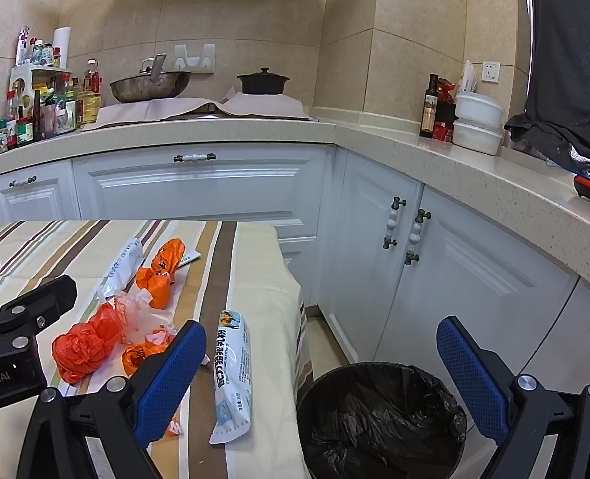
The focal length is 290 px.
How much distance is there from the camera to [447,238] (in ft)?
1.492

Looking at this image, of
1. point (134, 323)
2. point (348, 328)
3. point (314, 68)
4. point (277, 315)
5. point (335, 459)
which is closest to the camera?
point (134, 323)

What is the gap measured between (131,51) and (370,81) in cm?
104.4

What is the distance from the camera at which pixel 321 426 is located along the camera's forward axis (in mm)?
424

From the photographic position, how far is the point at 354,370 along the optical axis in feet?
1.472

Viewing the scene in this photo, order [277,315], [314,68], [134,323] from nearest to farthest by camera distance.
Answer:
[134,323], [277,315], [314,68]

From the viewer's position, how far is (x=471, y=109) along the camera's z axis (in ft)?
2.346

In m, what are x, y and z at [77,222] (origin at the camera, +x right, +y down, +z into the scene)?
(-0.485, -0.038, 0.498)

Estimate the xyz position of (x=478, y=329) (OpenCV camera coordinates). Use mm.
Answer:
(299, 149, 383)

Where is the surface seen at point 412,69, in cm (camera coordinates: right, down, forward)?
(40.6, -61.7, 83.7)

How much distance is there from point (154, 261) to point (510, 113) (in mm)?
1113

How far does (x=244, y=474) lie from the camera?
6.01 inches

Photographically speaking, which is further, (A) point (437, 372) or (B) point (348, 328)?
(B) point (348, 328)

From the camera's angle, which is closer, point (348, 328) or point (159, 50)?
point (348, 328)

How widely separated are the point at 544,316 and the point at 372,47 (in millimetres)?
906

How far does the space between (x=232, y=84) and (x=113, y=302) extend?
3.870 ft

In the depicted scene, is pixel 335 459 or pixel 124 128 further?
pixel 124 128

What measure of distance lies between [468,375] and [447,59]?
47.35 inches

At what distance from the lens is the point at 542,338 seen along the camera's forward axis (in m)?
0.264

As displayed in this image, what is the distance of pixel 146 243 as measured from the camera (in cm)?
44.6

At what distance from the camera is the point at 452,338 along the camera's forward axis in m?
0.090

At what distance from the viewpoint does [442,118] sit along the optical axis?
84.9 centimetres

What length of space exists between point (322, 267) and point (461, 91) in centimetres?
83.9
